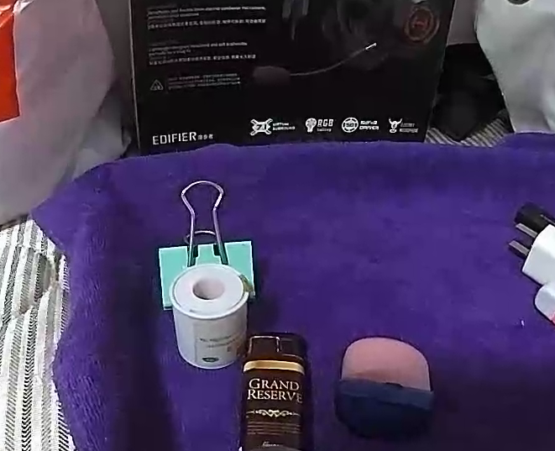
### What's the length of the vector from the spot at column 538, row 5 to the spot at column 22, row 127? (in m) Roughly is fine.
~0.35 m

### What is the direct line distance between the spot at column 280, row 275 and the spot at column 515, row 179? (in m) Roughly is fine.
About 0.18 m apart.

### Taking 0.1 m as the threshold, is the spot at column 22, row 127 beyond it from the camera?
Yes

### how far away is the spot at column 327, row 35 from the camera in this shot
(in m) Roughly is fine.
Somewhere near 0.32 m.

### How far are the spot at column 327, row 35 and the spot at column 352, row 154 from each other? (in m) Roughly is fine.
They're about 0.09 m apart.

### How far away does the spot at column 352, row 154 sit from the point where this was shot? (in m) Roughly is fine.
Close to 0.29 m.

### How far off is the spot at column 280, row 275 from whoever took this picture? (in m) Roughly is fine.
Approximately 0.24 m.

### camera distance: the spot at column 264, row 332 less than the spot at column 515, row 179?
Yes

